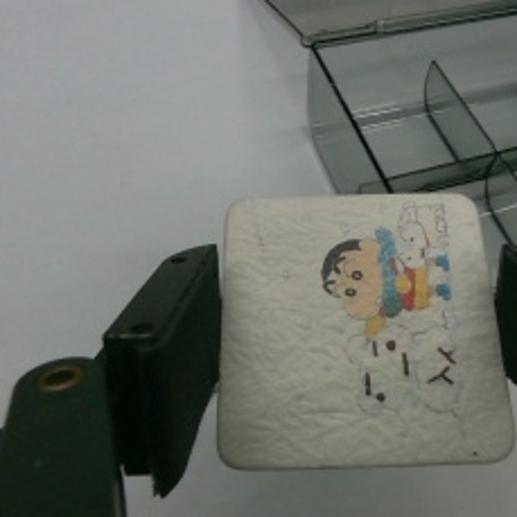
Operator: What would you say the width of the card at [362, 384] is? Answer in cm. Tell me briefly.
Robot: I'd say 5.2cm.
